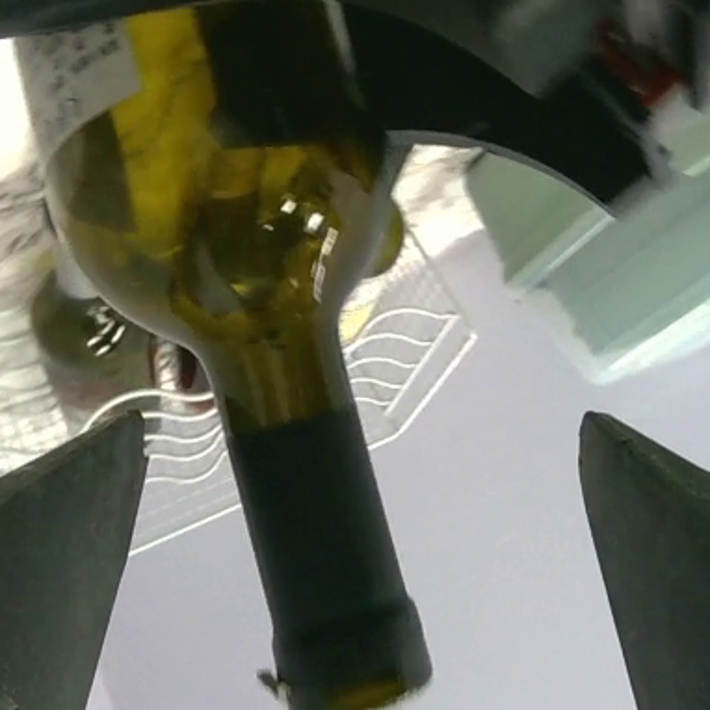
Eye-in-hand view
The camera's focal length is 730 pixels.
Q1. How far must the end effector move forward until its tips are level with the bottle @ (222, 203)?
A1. ~2.3 centimetres

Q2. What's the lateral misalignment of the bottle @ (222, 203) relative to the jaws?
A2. left 2.5 centimetres

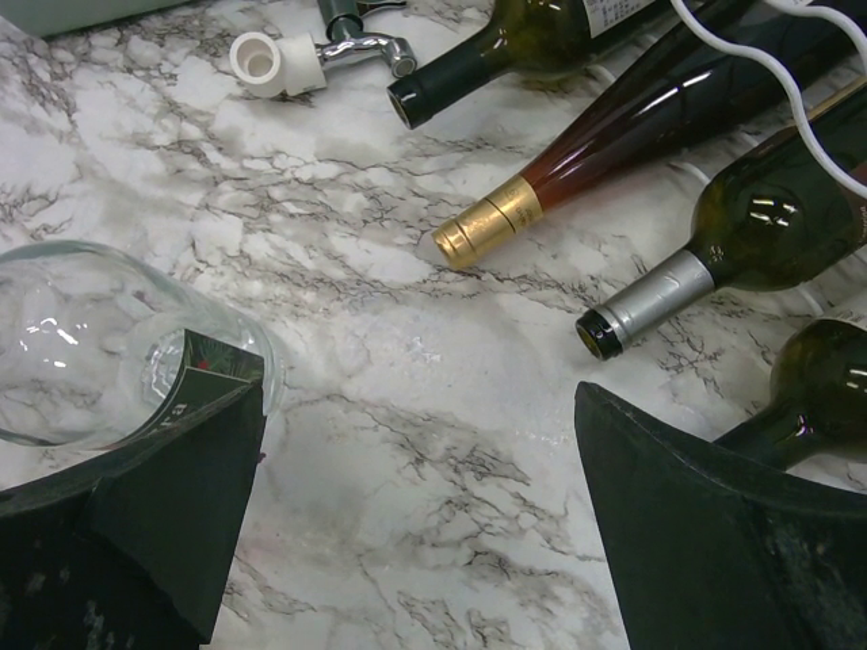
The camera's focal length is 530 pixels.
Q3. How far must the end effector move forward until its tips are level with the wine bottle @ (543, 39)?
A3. ~25.1 centimetres

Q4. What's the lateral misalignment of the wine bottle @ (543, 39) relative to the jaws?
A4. right 7.0 centimetres

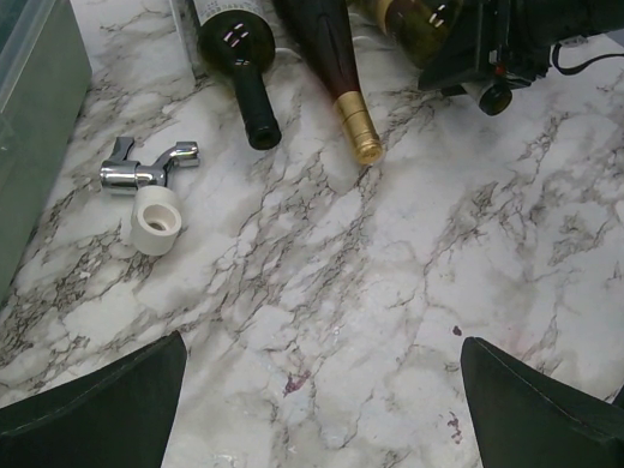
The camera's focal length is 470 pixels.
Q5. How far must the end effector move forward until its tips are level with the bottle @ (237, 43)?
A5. ~35.8 centimetres

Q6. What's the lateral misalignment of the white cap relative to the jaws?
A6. left 14.3 centimetres

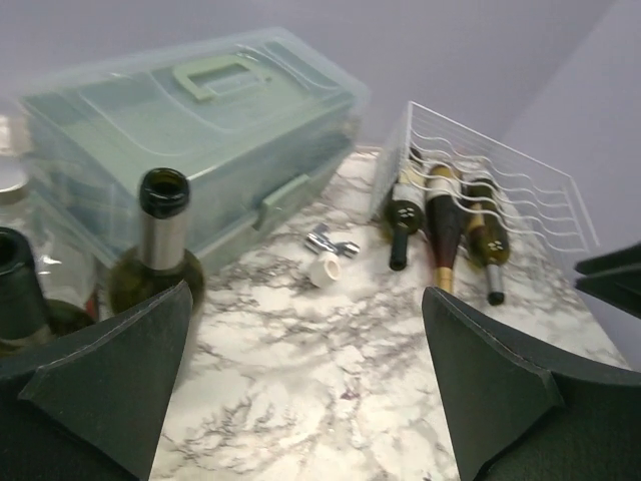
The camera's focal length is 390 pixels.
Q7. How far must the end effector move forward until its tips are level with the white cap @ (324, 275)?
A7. ~23.5 centimetres

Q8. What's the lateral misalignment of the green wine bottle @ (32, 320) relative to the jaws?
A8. left 14.0 centimetres

